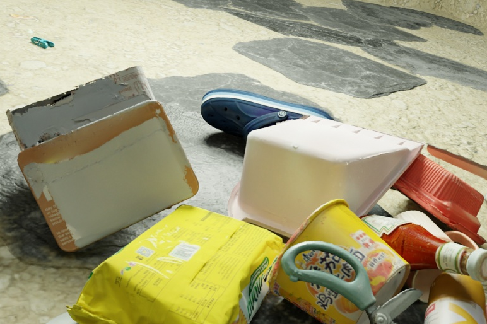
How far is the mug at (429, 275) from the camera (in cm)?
78.1
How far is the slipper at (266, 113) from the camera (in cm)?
104.1
